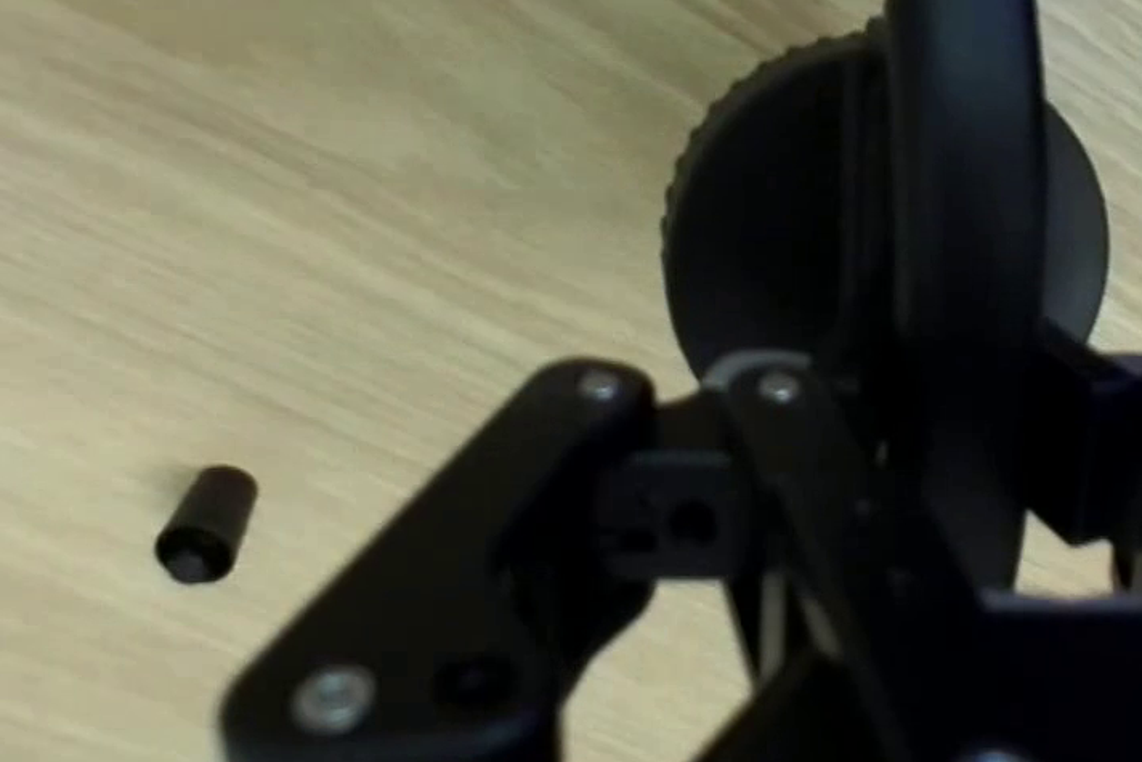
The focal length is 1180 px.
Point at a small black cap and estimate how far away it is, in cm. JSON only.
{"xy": [209, 525], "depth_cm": 27.4}
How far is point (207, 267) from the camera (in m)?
0.268
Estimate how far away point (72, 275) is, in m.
0.268
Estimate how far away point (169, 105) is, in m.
0.250
